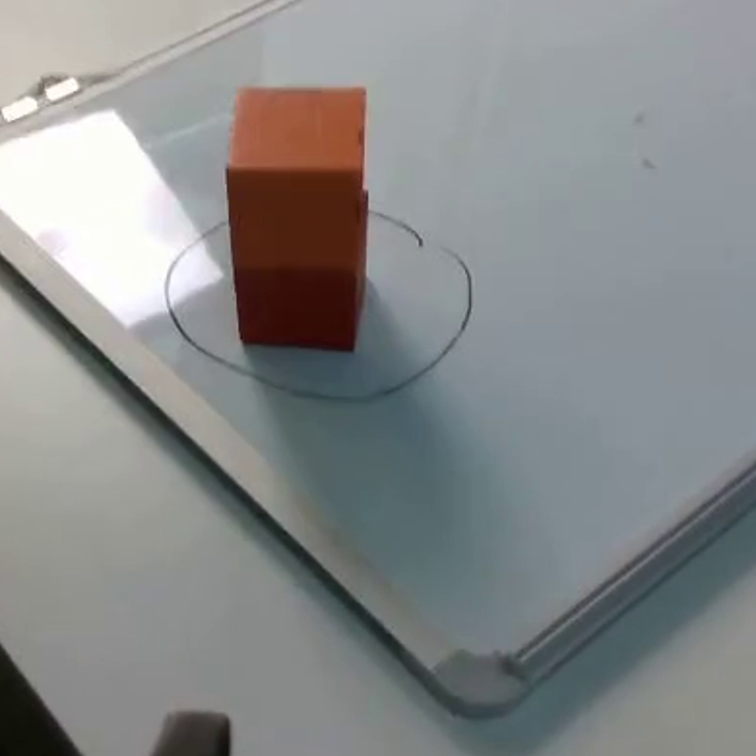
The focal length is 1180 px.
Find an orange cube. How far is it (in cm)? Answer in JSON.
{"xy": [295, 156], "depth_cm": 42.9}
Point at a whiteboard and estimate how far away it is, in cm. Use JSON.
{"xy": [601, 359], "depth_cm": 50.0}
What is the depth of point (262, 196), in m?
0.44
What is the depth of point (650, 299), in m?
0.52
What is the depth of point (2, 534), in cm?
46.2
